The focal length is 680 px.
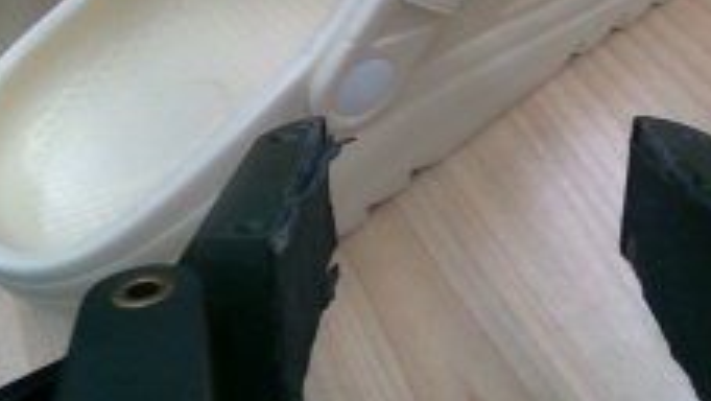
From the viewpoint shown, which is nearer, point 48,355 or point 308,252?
point 308,252

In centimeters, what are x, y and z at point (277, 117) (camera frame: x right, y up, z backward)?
(-1.5, 1.7, -13.6)

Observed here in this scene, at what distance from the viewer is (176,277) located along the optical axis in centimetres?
7.3

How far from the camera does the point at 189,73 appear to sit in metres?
0.202

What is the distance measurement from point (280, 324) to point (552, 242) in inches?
4.62

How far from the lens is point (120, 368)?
0.062 metres

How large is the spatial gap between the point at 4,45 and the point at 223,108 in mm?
115

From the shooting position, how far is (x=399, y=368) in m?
0.174

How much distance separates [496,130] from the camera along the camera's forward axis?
0.193 m

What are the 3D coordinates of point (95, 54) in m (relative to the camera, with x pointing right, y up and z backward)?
(-0.075, 0.043, -0.202)

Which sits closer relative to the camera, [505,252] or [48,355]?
[505,252]

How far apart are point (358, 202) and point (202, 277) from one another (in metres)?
0.111

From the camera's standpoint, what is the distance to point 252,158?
9.1cm

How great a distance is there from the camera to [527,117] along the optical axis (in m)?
0.192

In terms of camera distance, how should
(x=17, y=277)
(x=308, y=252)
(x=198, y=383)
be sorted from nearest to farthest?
(x=198, y=383) → (x=308, y=252) → (x=17, y=277)

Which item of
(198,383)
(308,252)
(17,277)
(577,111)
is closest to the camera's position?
(198,383)

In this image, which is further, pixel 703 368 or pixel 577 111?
pixel 577 111

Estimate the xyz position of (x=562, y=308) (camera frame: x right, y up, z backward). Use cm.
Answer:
(5.2, -2.7, -16.9)

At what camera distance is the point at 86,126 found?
200 mm

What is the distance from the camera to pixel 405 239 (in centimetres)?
18.7

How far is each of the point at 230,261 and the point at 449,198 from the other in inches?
4.82

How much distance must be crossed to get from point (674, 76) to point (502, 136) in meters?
0.053

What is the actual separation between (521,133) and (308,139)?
11.0 centimetres
